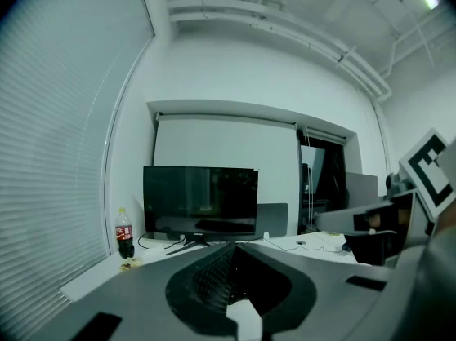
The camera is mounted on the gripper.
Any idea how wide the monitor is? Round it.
15 in.
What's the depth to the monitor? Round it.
25 in.
